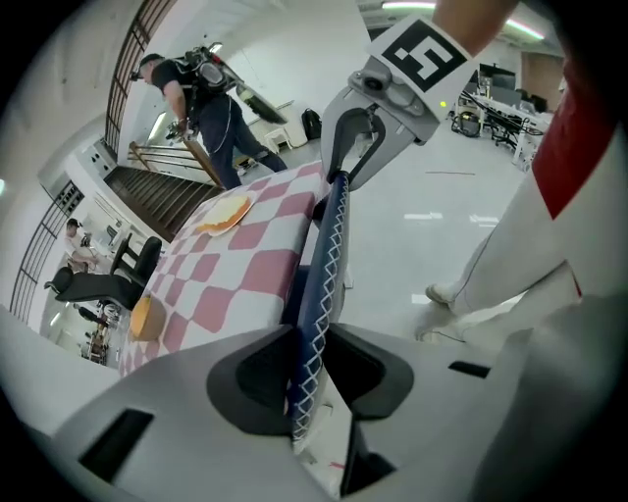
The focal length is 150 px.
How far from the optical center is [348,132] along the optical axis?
0.506ft

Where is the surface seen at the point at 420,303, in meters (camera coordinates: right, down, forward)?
(0.622, 0.297, 0.710)

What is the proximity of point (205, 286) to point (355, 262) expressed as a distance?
925mm

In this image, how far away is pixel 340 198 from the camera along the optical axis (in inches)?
5.74

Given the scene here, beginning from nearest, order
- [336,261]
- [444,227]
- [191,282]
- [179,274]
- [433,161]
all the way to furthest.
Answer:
[336,261] < [191,282] < [179,274] < [444,227] < [433,161]

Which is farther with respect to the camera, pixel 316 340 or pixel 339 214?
pixel 339 214

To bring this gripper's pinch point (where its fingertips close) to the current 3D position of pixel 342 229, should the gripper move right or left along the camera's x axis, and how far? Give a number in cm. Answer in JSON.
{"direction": "right", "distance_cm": 2.1}

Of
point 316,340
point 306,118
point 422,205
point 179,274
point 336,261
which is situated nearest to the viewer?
point 316,340

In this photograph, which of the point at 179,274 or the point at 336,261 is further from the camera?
the point at 179,274

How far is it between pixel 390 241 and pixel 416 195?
0.615m

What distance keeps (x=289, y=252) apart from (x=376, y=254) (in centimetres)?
91.5

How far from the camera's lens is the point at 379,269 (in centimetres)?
91.8

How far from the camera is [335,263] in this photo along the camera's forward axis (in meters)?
0.121

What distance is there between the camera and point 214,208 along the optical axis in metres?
0.354

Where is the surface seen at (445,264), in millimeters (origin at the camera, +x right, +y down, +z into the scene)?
(867, 81, 762)

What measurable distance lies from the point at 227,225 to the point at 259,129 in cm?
298.1

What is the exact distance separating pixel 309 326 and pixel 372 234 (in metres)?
1.108

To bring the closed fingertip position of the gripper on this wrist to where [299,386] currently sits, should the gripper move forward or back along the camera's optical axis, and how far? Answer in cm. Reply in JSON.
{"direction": "back", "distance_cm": 2.5}

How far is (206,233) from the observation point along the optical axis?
352mm

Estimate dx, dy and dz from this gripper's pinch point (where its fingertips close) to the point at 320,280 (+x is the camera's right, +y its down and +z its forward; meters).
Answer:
(-0.001, -0.030, 0.006)

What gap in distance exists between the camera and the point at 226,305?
0.187 m

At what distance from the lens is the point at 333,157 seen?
158 millimetres

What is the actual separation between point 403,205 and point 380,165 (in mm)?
1272

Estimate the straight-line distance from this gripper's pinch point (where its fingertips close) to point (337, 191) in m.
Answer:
0.126

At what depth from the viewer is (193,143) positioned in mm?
1744

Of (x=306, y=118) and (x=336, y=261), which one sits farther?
(x=306, y=118)

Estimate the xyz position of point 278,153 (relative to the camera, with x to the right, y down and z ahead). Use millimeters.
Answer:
(-654, -1924, 2540)
